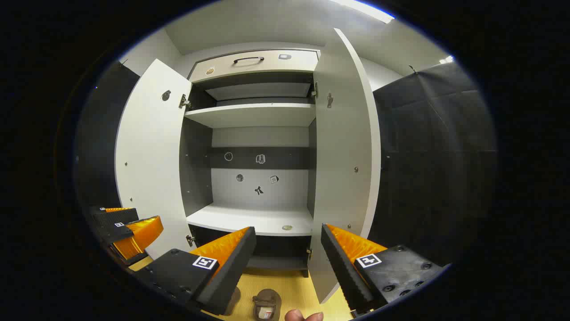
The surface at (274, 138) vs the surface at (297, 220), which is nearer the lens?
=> The surface at (297, 220)
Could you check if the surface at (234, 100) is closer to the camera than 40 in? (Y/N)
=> Y
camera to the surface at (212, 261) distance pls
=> Approx. 2.6 in
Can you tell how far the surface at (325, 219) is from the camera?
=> Approx. 11.5 in
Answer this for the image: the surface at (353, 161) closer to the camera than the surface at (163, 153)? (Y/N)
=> Y
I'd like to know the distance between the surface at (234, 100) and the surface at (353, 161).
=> Approx. 27.7 in
